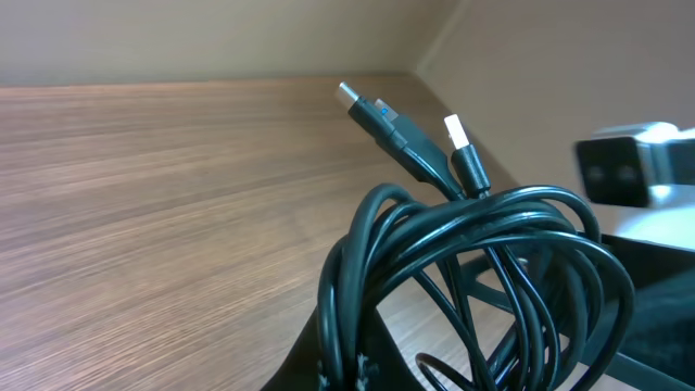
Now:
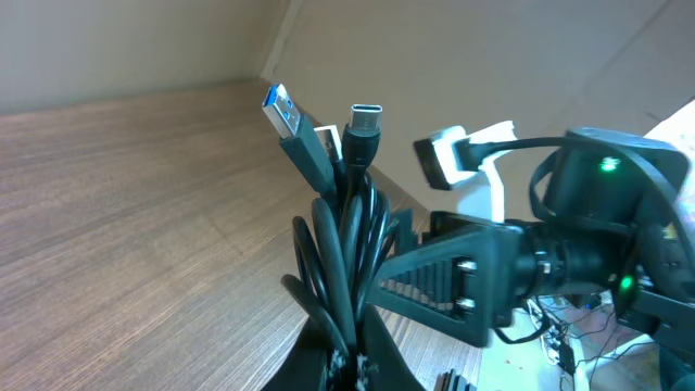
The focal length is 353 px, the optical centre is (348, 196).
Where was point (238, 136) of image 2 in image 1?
hidden
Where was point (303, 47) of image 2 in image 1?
[463, 45]
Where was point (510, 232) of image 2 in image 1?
moved
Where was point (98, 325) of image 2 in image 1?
[244, 274]
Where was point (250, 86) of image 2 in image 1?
[400, 80]
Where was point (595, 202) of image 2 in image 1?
moved
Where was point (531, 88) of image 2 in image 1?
out of view
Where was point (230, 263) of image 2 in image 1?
hidden
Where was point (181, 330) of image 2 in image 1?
[309, 300]
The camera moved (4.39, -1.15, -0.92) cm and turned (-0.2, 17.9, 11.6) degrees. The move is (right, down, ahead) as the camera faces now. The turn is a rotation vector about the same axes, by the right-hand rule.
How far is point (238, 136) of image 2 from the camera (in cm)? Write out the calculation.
Match in image 1: hidden, so can't triangulate
Depth ≈ 73.3 cm
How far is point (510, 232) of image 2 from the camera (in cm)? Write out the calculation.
Match in image 1: it moved, so can't triangulate
Depth ≈ 21.1 cm
